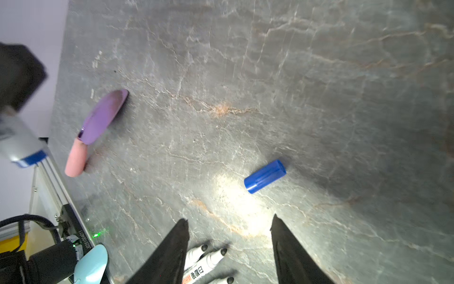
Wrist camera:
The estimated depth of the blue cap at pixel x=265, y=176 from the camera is 13 centimetres.
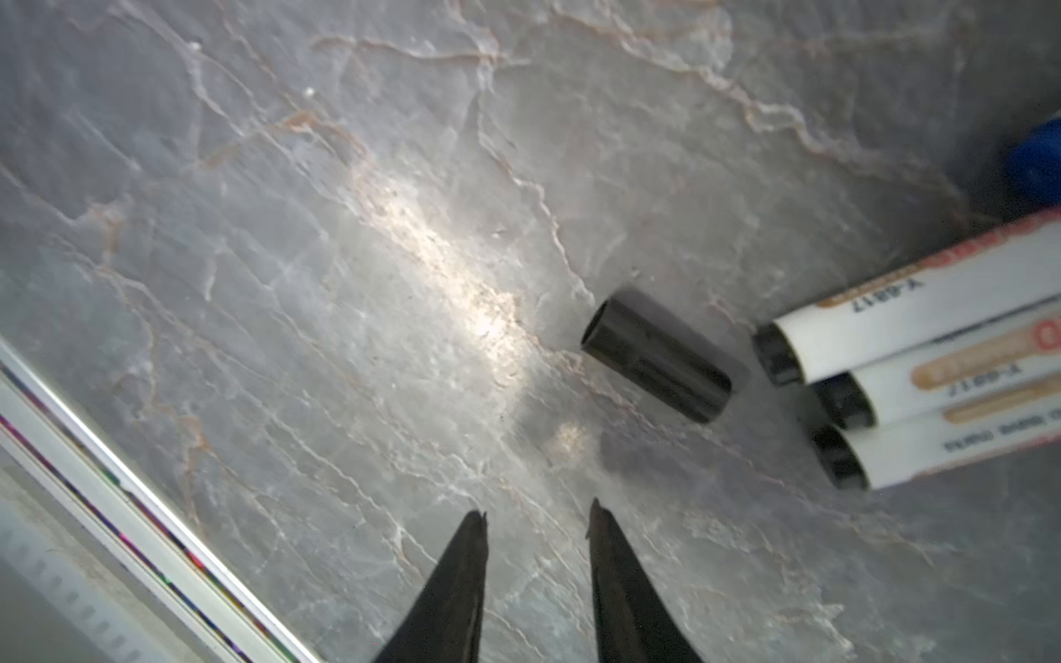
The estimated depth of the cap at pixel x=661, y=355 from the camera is 9 centimetres.
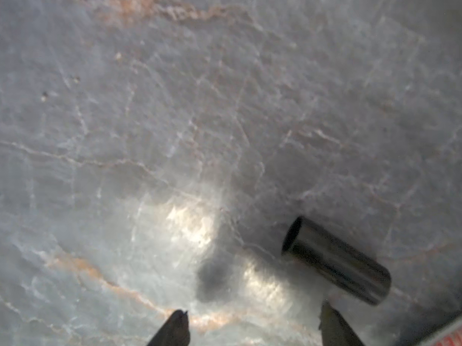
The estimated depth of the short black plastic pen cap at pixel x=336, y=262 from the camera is 8 centimetres.
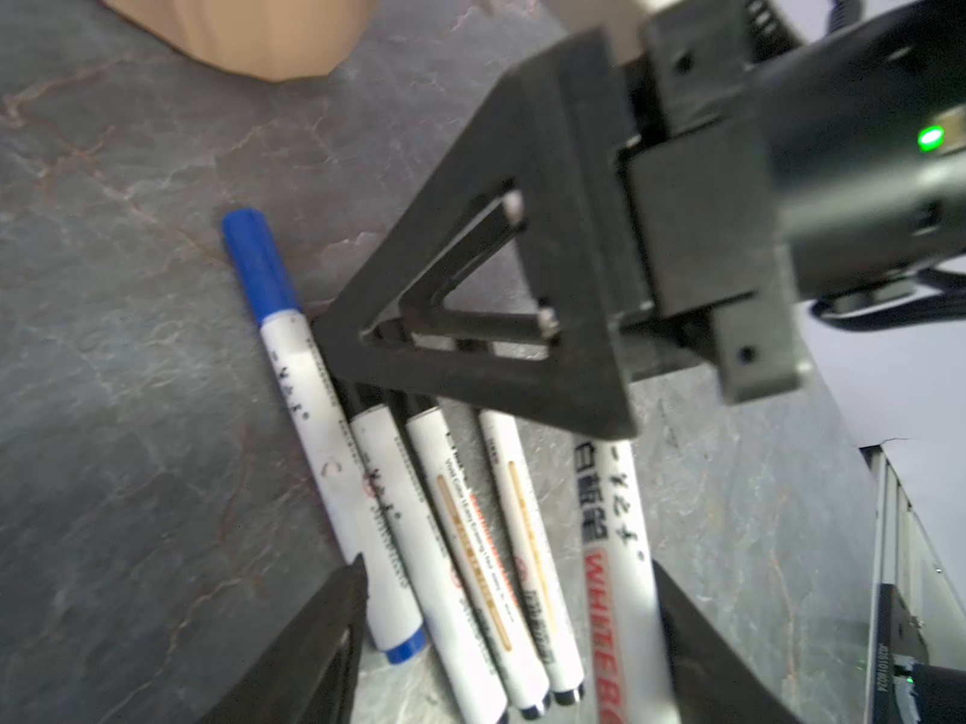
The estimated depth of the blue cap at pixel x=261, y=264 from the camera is 13 centimetres.
